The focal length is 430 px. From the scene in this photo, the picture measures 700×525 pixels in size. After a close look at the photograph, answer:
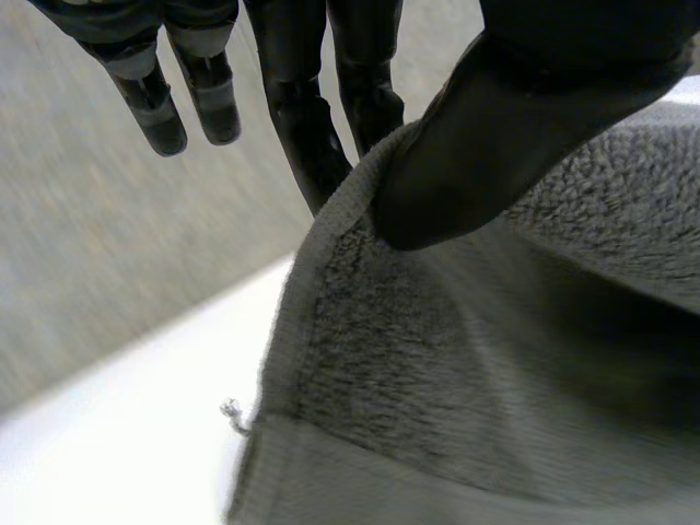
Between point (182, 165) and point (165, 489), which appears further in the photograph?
point (182, 165)

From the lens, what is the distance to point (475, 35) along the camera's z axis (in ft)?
2.53

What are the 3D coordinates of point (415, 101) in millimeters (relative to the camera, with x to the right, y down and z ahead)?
(111, -287, 743)

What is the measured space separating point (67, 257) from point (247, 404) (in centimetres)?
35.6

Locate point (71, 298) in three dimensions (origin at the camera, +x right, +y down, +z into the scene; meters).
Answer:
(-0.371, 0.042, 0.565)

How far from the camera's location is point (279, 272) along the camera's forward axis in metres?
0.64

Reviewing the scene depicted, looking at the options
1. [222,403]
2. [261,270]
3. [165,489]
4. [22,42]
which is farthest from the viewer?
[261,270]

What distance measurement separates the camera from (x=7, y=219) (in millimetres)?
516

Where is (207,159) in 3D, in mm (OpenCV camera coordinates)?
(-204, -152, 607)

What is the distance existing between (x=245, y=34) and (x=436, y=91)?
0.34 metres

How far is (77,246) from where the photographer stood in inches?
21.89

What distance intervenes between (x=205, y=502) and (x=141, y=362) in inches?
11.92

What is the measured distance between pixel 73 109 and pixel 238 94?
0.679 ft

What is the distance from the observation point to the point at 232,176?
0.63 m

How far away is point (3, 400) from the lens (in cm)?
55.4

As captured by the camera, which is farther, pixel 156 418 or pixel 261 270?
pixel 261 270

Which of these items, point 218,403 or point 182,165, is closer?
point 218,403

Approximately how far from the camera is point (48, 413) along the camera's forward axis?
1.684 ft

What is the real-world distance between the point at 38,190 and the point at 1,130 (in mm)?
74

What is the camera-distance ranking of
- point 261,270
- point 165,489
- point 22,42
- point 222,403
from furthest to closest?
point 261,270 → point 22,42 → point 222,403 → point 165,489

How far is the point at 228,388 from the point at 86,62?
1.419ft

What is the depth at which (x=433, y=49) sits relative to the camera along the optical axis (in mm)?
738

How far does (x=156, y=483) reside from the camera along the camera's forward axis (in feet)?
1.08
